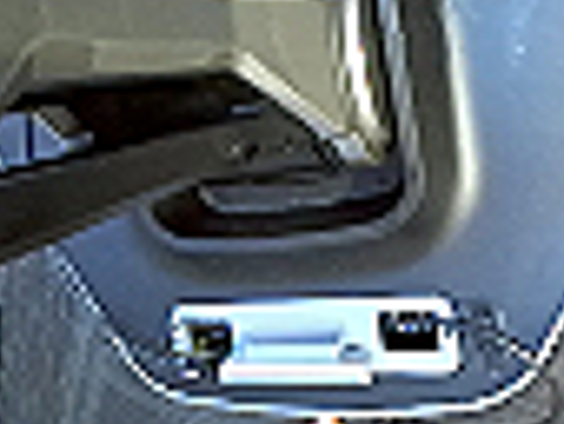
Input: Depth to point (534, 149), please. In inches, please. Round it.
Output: 14 in, roughly.
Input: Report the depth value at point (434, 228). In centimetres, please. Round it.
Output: The camera is 40 cm from point (434, 228).
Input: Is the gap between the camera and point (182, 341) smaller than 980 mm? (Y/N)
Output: Y
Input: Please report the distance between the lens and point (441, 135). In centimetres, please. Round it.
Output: The camera is 39 cm from point (441, 135).
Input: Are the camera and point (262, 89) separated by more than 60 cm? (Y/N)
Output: N
